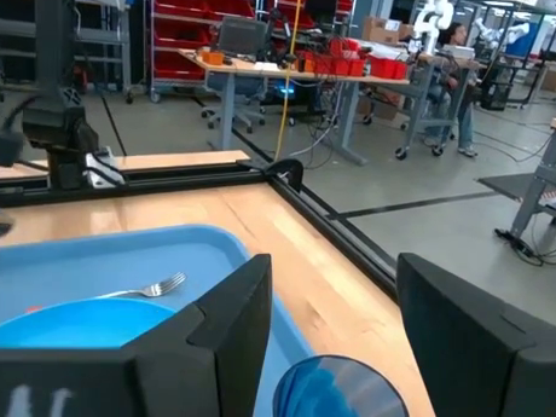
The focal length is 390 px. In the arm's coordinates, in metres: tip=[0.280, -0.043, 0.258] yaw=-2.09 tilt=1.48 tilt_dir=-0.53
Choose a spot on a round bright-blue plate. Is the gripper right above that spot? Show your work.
Round bright-blue plate: at (96, 324)
Going straight down, the gripper lands: below the picture
Offset right in the picture ~ -0.186 m
Offset up in the picture ~ 0.215 m
Picture right, in the arm's axes = (cos(yaw), sin(yaw)) = (cos(-2.09), sin(-2.09)) = (-0.496, -0.868)
Picture up, in the arm's axes = (-sin(yaw), cos(yaw)) = (0.868, -0.496)
Move = offset right * picture right + offset up * picture up = -0.186 * (-0.496, -0.868) + 0.215 * (0.868, -0.496) = (0.279, 0.055) m
Target = tip + move = (0.280, -0.043) + (0.279, 0.055) = (0.559, 0.012) m
Distance to move = sqrt(0.279**2 + 0.055**2) = 0.284 m
Lined up (within 0.02 m)? 0.284 >= 0.02, so no
